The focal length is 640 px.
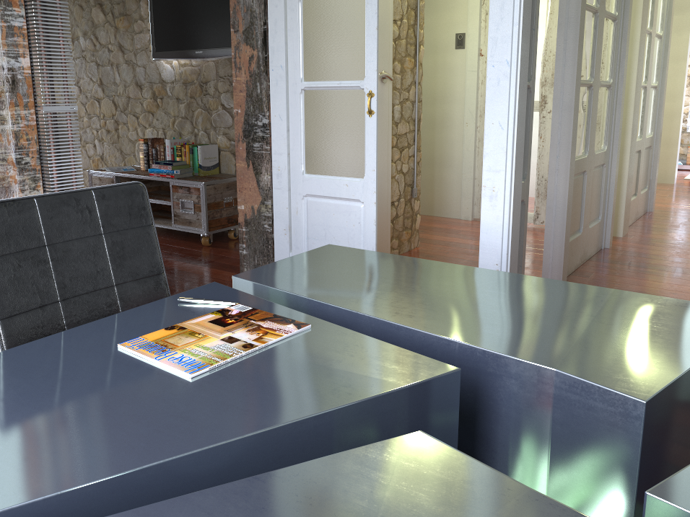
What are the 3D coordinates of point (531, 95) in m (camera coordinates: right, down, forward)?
(0.86, -0.75, 2.92)

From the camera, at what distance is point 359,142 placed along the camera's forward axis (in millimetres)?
2966

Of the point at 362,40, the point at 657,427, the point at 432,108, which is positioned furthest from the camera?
the point at 432,108

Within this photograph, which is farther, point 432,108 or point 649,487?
point 432,108

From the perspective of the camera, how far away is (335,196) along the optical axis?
3090 mm

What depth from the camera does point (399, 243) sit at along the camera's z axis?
14.9 ft

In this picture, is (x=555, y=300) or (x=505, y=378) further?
(x=555, y=300)

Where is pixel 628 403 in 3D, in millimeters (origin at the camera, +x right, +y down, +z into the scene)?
(445, 227, 1023)

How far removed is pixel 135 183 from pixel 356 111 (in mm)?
1583

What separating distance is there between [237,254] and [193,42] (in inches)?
67.7

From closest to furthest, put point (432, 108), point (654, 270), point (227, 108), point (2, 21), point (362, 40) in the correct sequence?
point (2, 21)
point (362, 40)
point (654, 270)
point (227, 108)
point (432, 108)

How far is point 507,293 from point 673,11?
215 inches

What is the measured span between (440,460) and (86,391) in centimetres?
57

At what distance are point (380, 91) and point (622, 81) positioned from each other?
1776 mm

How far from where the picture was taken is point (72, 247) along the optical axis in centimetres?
141

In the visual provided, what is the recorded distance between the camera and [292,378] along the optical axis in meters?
1.08

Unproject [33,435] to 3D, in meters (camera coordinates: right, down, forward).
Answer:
(-0.44, 0.25, 0.90)

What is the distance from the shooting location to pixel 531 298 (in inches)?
58.6

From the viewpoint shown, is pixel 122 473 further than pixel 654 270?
No

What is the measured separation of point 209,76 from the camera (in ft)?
16.7

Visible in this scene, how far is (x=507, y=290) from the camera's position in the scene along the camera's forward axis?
1552 mm

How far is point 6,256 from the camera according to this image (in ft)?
4.21

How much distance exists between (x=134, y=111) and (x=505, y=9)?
4.14 meters
